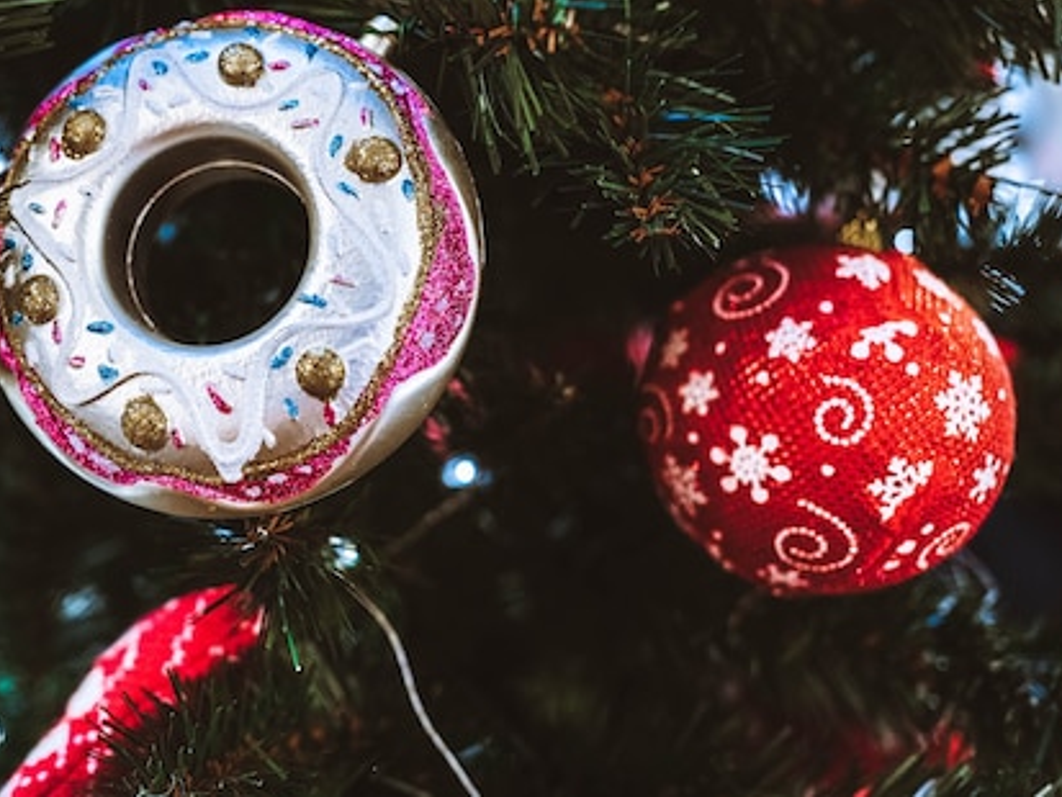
The donut hole at column 209, row 242 measures 4.3 cm across.
The segment joining the donut ornament at column 317, row 330 and the red glitter ball ornament at column 826, row 420 has a length of 10.4 cm.
Width-wise, the donut ornament at column 317, row 330 comes in at 8.8 cm.
The span of the red glitter ball ornament at column 826, row 420 from edge to edge is 7.1 cm.
